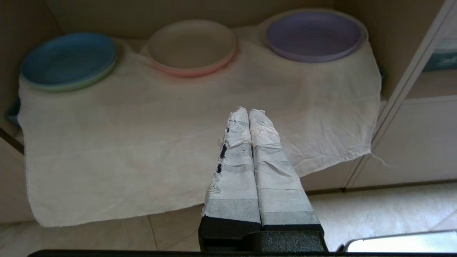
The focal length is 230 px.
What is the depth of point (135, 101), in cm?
46.2
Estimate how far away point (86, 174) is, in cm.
43.9
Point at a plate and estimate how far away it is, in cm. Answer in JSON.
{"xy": [314, 35], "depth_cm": 53.5}
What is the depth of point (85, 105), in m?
0.46
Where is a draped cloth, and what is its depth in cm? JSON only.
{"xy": [142, 142], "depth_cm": 44.2}
